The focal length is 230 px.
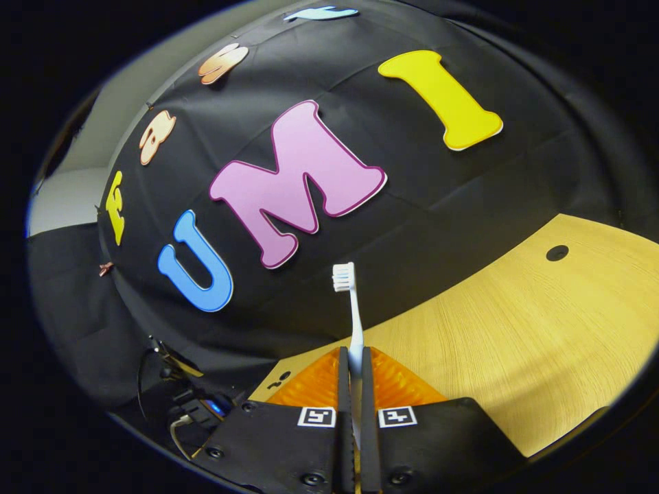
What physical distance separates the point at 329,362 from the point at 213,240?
55.1cm

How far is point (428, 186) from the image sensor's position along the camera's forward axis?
1.277 ft

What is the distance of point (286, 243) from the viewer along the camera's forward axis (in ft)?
1.65

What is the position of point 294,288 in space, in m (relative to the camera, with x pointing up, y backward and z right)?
(-0.120, -0.552, -0.092)

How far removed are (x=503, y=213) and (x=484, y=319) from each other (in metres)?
0.26

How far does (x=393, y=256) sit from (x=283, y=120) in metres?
0.44

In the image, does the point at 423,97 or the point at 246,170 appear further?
the point at 246,170

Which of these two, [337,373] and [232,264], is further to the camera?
[232,264]

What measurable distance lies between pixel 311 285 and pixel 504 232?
483mm

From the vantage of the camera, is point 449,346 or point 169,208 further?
point 169,208

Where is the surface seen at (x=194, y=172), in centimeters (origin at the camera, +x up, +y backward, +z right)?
(24.2, -51.3, -39.3)

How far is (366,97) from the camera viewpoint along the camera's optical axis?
361 mm

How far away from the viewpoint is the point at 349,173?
419 mm

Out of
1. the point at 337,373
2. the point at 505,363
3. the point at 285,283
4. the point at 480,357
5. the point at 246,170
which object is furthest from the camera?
the point at 285,283

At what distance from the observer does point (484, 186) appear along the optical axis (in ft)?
1.16

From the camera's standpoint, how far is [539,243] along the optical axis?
32.2 cm

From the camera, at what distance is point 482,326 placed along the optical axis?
289 mm

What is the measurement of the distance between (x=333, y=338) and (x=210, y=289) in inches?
16.62

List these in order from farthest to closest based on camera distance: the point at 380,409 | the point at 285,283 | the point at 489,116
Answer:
the point at 285,283
the point at 489,116
the point at 380,409

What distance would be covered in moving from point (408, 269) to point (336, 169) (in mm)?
291

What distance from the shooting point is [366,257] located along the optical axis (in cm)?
47.5

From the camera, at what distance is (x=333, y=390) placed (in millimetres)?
83

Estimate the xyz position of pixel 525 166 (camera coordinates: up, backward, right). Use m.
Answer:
(0.208, -0.302, 0.416)
